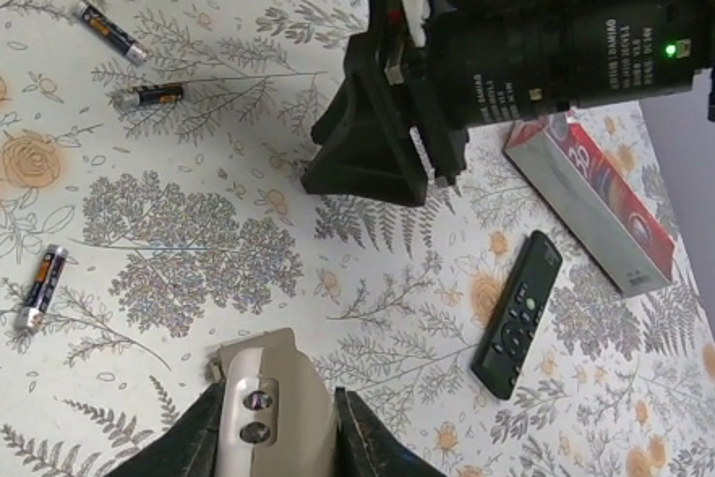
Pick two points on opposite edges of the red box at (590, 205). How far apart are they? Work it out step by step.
Actual size ≈ 6.7 cm
Opposite edges: (566, 226), (623, 178)
Size in pixels = √((623 - 566)² + (226 - 178)²) = 75 px
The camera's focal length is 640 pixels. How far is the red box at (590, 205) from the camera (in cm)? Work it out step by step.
Distance = focal length · actual size / size in pixels = 640 · 6.7 / 75 = 57.2 cm
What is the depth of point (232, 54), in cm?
39.1
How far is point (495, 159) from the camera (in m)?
0.529
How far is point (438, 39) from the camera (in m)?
0.292
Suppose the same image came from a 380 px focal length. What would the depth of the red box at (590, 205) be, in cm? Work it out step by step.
Distance = focal length · actual size / size in pixels = 380 · 6.7 / 75 = 33.9 cm
